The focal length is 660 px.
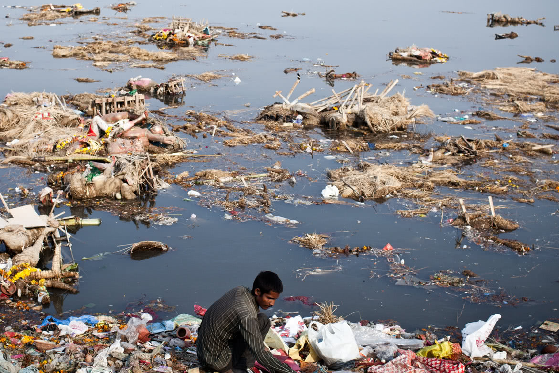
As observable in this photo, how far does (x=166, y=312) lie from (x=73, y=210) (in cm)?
332

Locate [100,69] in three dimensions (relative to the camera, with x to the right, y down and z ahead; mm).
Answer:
(-5336, -3491, 19196)

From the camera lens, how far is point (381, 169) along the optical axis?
11769 millimetres

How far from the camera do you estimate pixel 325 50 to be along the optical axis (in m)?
23.6

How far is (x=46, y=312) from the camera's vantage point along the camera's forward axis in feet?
24.5

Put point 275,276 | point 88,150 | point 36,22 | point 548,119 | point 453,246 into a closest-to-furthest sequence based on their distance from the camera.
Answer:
point 275,276 < point 453,246 < point 88,150 < point 548,119 < point 36,22

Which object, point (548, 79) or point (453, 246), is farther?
point (548, 79)

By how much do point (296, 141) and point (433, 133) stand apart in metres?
3.09

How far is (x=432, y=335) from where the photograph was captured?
7.52m

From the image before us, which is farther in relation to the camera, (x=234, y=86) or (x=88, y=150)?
(x=234, y=86)

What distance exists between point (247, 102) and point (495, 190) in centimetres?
690

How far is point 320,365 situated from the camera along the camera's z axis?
6.37 metres

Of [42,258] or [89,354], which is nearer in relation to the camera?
[89,354]

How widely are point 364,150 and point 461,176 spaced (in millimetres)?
2052

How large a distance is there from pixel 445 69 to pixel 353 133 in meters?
8.23

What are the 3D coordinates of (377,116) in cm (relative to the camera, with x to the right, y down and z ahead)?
(209, -150, 1421)

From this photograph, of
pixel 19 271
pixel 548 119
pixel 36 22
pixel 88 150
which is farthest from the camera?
pixel 36 22

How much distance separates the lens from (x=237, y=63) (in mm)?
20773

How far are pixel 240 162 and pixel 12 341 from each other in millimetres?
6561

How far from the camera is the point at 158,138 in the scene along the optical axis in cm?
1251

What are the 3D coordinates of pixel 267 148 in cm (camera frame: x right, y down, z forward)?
(-25, -77, 1315)

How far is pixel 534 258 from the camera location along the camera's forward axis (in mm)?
9498

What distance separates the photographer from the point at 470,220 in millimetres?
10372
